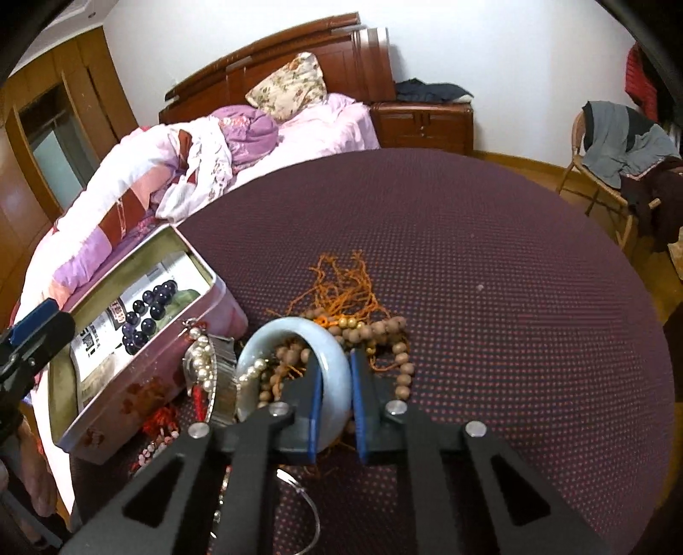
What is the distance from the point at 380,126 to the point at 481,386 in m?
1.436

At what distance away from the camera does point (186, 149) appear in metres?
0.726

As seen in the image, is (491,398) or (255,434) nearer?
(255,434)

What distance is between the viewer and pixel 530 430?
0.095 metres

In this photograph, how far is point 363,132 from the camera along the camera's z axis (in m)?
1.068

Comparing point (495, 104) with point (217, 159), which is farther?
point (495, 104)

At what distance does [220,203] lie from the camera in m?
0.333

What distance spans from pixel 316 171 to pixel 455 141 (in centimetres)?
118.2

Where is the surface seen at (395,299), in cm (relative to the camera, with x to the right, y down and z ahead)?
(4.2, 0.5, 17.1)

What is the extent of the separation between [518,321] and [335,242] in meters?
0.158

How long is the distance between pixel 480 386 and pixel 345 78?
159.9 centimetres

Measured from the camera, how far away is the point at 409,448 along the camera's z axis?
61 millimetres

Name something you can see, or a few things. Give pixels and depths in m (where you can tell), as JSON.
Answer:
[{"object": "thin silver ring", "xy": [311, 512]}, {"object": "dark dotted cloth", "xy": [470, 257], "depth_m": 0.179}, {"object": "tin", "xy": [201, 264]}, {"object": "pale blue-white bangle", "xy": [290, 328]}]

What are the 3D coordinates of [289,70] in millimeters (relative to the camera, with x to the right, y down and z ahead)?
(-243, -1240, 1062)

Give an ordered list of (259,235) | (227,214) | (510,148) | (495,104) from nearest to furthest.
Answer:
1. (259,235)
2. (227,214)
3. (495,104)
4. (510,148)

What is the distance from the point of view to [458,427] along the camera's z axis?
0.070 m

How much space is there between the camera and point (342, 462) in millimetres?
114

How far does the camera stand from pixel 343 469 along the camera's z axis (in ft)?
0.364
